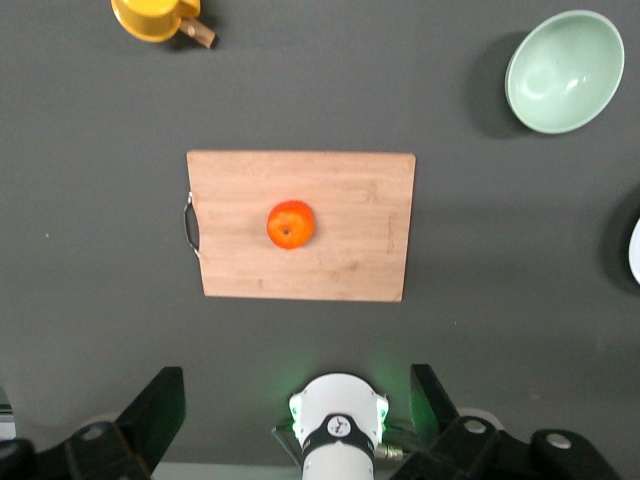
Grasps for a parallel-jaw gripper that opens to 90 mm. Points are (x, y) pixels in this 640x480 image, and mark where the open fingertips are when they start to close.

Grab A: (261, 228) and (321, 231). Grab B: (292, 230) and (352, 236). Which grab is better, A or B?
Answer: A

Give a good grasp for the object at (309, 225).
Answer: [[262, 214], [319, 233]]

